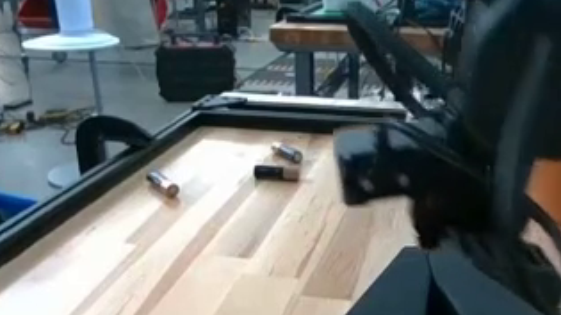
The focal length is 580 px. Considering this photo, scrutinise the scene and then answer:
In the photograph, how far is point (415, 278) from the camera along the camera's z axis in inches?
3.44

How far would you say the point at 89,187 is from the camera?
603mm

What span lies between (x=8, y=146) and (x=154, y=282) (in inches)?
133.97

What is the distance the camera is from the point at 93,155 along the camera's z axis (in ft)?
2.378

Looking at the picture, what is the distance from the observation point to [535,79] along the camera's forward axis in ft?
0.680

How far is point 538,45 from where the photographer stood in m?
0.205

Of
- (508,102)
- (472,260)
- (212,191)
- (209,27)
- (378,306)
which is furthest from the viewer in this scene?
(209,27)

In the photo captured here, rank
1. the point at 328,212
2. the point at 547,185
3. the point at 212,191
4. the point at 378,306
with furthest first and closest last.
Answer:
the point at 212,191 > the point at 328,212 > the point at 547,185 > the point at 378,306

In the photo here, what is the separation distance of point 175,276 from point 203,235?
67 millimetres

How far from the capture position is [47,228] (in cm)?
53.9

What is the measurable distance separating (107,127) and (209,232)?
24.4 cm

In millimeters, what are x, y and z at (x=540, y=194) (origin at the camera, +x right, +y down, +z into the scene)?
(237, 34, 496)

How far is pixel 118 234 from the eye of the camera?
1.741ft

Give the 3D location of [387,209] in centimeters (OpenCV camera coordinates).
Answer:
(10.4, 5.0, 55.2)

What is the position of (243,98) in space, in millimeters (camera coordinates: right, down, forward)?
(-51, -86, 875)

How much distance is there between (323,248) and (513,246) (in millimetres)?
253

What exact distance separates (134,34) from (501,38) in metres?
4.313

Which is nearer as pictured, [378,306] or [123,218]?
[378,306]

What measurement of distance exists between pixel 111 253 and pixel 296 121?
0.365 m

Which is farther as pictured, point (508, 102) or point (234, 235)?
point (234, 235)

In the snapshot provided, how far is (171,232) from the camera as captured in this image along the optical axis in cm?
53.0

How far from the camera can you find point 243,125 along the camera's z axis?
0.820 meters

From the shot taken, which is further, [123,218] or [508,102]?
[123,218]
